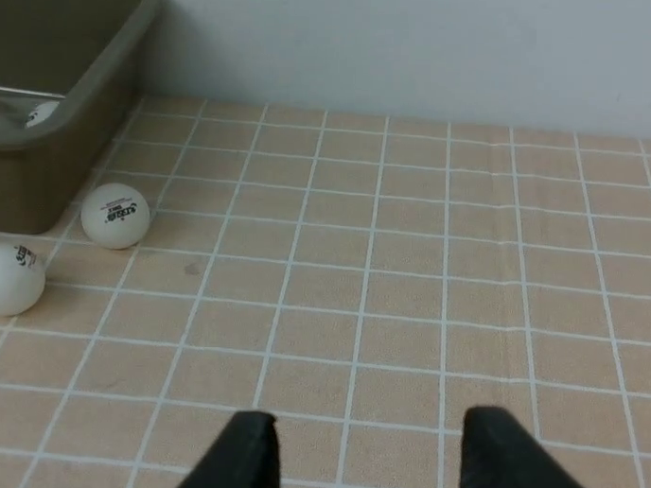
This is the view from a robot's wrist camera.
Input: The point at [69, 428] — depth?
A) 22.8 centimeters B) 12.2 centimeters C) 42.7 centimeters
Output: C) 42.7 centimeters
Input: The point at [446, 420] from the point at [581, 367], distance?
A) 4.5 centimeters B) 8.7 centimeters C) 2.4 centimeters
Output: B) 8.7 centimeters
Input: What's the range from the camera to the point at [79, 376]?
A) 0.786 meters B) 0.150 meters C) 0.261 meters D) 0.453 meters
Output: D) 0.453 meters
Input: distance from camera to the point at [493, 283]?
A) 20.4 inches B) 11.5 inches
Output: A) 20.4 inches
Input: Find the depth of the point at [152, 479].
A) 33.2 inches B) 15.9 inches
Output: B) 15.9 inches
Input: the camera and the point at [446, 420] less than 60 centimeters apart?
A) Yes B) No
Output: A) Yes
